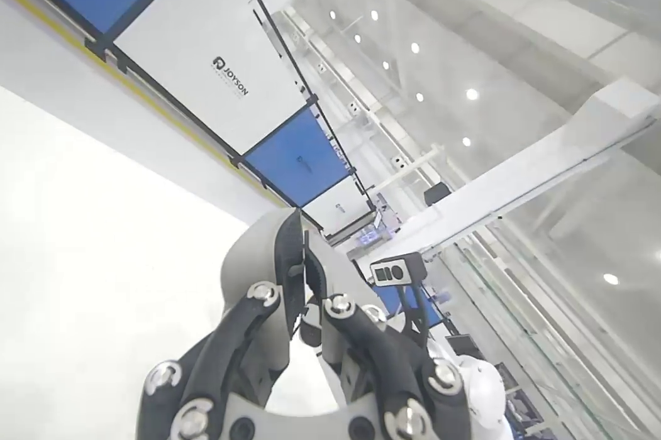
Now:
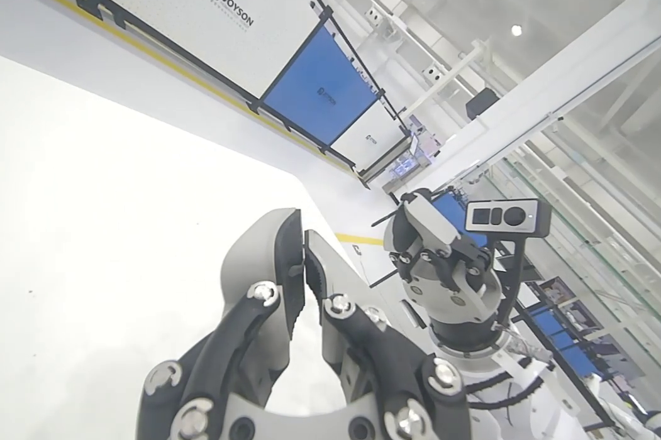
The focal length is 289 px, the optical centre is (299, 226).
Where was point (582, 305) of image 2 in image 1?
[524, 394]
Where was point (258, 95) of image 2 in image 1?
[240, 152]
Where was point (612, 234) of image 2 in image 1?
[547, 326]
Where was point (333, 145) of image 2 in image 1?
[305, 208]
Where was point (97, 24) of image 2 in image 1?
[101, 67]
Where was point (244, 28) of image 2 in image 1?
[238, 96]
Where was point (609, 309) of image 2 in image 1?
[548, 401]
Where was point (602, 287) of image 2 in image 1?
[540, 378]
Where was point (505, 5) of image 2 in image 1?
[458, 122]
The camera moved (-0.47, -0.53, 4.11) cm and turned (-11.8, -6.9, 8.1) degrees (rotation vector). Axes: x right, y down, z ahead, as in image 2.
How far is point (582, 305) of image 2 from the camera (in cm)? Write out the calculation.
Match in image 1: (524, 394)
Lens distortion: too large to triangulate
Depth by eye ≈ 358.2 cm
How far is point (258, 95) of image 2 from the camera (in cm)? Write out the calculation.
Match in image 1: (240, 152)
Lens distortion: small
Without the rotation = (240, 152) rotated by (11.8, 6.9, -8.1) degrees = (258, 94)
Shift in y = 94 - 95 = -1 px, too small to triangulate
Depth by eye ≈ 223.1 cm
